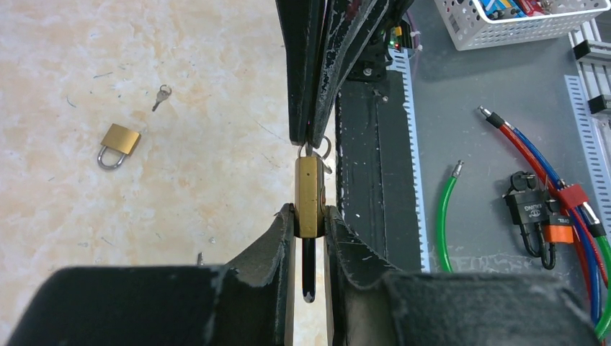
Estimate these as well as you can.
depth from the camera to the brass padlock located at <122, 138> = 39.3 cm
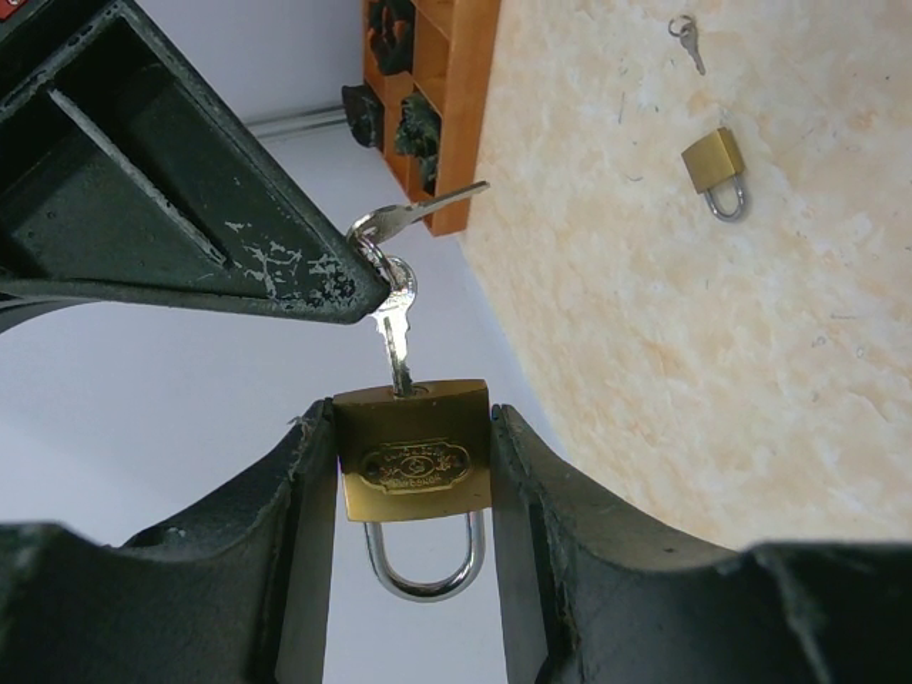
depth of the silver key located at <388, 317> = 13.9 cm
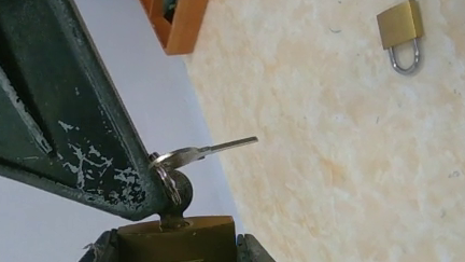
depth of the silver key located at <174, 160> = 14.1 cm
